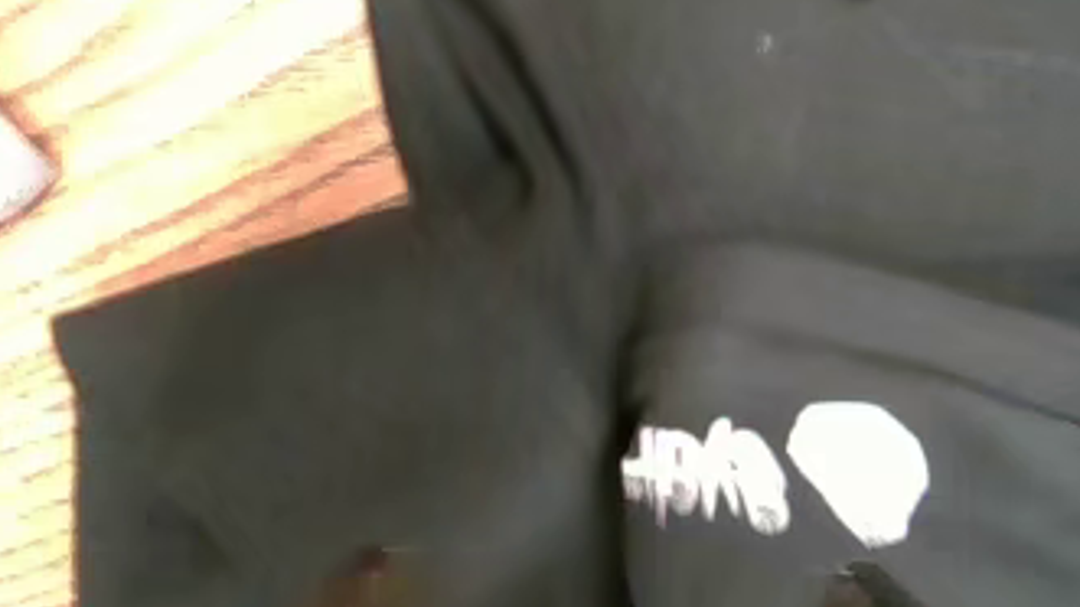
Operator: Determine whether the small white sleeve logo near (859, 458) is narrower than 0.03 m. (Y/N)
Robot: Y.
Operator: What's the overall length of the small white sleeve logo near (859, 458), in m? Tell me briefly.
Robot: Somewhere around 0.026 m.
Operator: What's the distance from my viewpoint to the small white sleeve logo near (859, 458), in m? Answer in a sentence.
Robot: I'd say 0.180 m.
